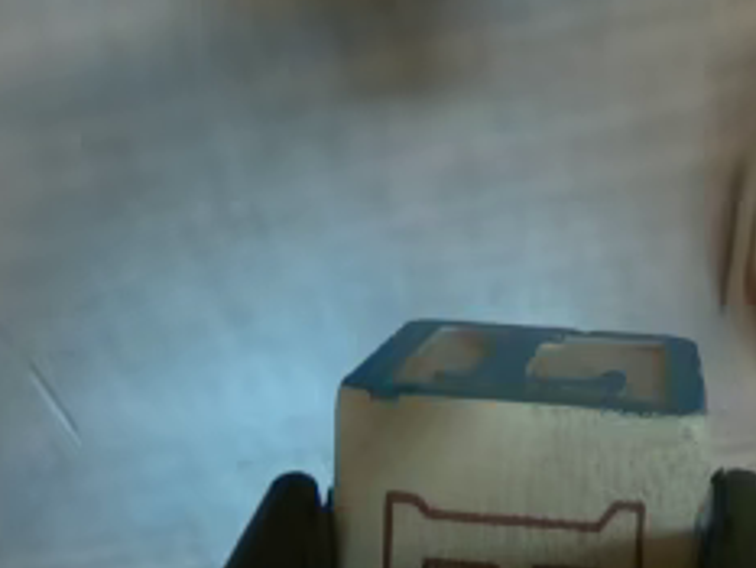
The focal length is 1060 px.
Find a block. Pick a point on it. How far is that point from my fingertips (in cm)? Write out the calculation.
Where the fingertips would meet: pixel (489, 538), depth ~ 9.5 cm
Block: pixel (520, 433), depth ~ 8.8 cm
Forward = object depth - fingertip depth = 8.8 - 9.5 = -0.7 cm
Right of the fingertips ~ 0.3 cm
Down from the fingertips ~ -1.1 cm
Total distance = sqrt(forward**2 + right**2 + down**2) = sqrt((-0.7)**2 + 0.3**2 + (-1.1)**2) = 1.3 cm
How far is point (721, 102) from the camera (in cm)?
16.7
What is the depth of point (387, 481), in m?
0.09
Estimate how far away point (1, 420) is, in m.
0.16
